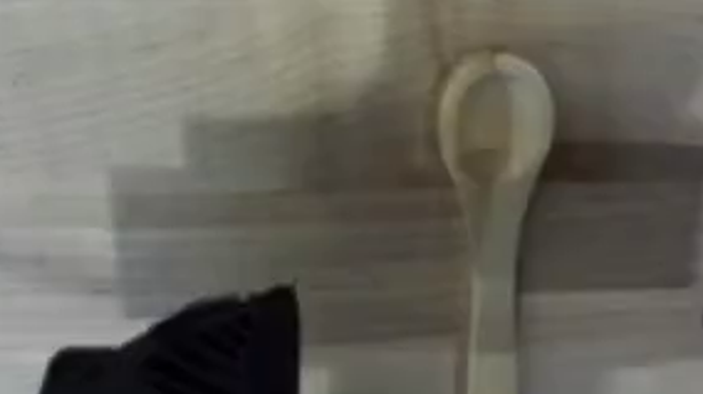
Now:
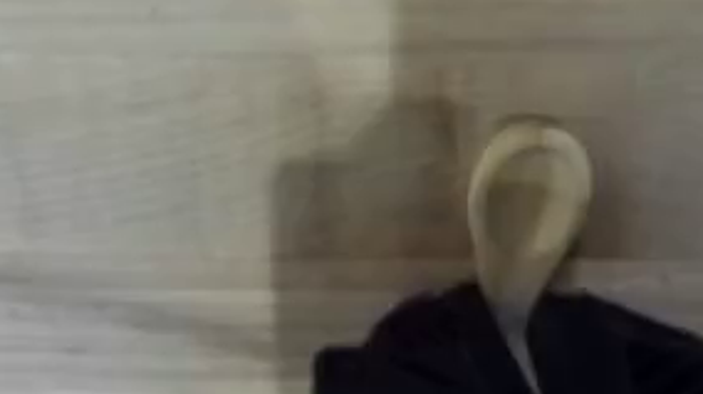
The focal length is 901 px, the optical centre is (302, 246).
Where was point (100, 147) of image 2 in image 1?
[114, 89]
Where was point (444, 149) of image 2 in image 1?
[439, 78]
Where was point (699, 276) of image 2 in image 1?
[691, 194]
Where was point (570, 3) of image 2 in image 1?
out of view
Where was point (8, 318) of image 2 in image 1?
[35, 260]
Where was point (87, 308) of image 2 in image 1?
[109, 248]
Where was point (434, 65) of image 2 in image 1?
out of view
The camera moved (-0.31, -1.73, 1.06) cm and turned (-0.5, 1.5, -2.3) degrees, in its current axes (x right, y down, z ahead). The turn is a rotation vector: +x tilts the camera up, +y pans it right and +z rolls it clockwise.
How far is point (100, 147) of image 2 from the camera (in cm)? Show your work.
In image 1: (114, 89)
Lens distortion: small
With the camera's turn undone = (114, 89) rotated by (0.5, -1.5, 2.3) degrees = (96, 72)
Parallax in y = 72 - 147 = -75 px
Pixels from centre = 72 - 246 = -174 px
Depth = (focal length * move down - pixels from centre * move ahead) / parallax = (901 * (-1.73) - (-174) * 1.06) / (-75) = (-1558.73 - (-184.44)) / (-75) = -1374.29 / (-75) = 18.3 cm
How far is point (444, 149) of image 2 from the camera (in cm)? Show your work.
In image 1: (439, 78)
Lens distortion: small
With the camera's turn undone = (439, 78) rotated by (0.5, -1.5, 2.3) degrees = (422, 76)
Parallax in y = 76 - 149 = -73 px
Pixels from centre = 76 - 246 = -170 px
Depth = (focal length * move down - pixels from centre * move ahead) / parallax = (901 * (-1.73) - (-170) * 1.06) / (-73) = (-1558.73 - (-180.2)) / (-73) = -1378.53 / (-73) = 18.9 cm
